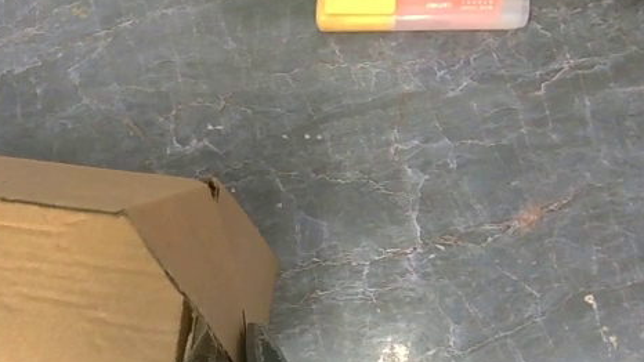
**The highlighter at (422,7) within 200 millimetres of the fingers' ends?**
Nope

